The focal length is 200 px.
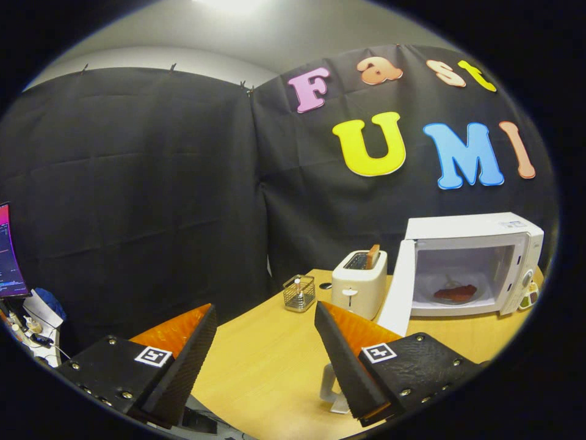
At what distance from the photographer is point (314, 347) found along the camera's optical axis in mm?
367

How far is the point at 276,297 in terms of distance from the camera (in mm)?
675

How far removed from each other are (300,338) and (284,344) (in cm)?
4.6

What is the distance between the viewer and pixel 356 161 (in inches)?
31.43

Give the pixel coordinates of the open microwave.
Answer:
(470, 263)

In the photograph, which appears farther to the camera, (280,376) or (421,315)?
(421,315)

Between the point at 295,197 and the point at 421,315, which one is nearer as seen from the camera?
the point at 421,315

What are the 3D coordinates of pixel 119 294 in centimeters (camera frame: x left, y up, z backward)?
(62.3, -31.4, -47.5)

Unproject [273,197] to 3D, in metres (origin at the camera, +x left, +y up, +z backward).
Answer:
(0.100, 0.132, -1.020)

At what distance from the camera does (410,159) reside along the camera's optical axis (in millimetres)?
666

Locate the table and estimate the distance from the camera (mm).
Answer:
[266, 366], 310 mm

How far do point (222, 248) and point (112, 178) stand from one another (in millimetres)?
582

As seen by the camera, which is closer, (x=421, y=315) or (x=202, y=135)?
(x=421, y=315)

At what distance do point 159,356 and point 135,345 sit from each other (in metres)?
0.017

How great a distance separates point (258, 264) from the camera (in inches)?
38.41

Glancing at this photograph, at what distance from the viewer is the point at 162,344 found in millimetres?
68

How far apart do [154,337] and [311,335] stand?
0.446 meters

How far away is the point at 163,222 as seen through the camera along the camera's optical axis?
2.115ft

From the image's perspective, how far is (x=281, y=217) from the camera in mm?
1005
